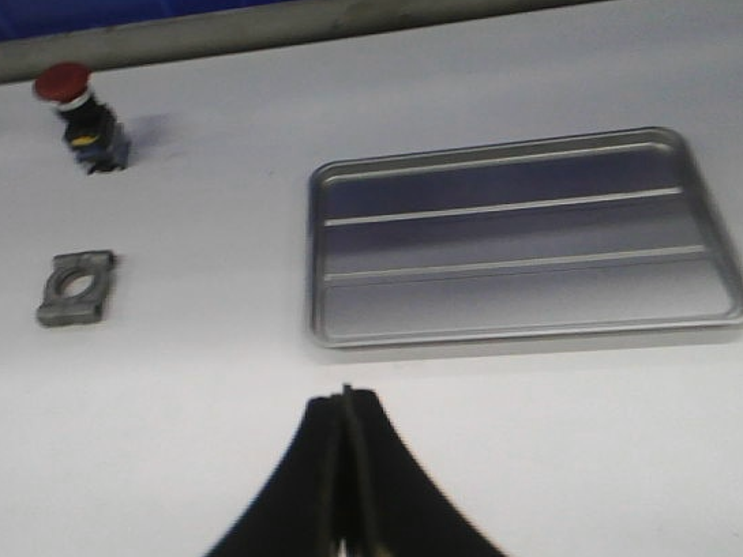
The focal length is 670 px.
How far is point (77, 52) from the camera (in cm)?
57.9
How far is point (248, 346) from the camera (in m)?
0.387
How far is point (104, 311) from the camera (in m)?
0.420
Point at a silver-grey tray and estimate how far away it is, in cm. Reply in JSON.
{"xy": [578, 234], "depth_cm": 39.5}
